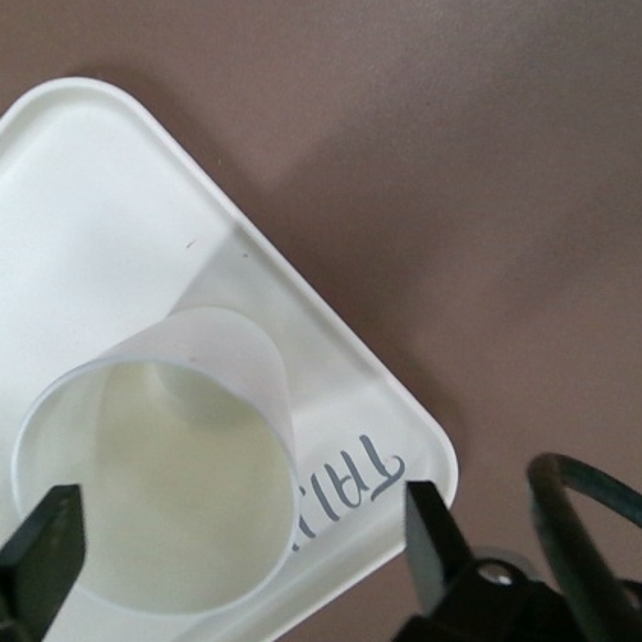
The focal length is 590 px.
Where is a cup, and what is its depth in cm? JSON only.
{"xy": [172, 426], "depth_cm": 22.4}
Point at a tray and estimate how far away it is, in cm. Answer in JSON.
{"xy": [76, 228], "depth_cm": 22.2}
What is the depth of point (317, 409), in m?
0.231
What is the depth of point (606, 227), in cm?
20.9
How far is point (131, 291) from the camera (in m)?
0.226
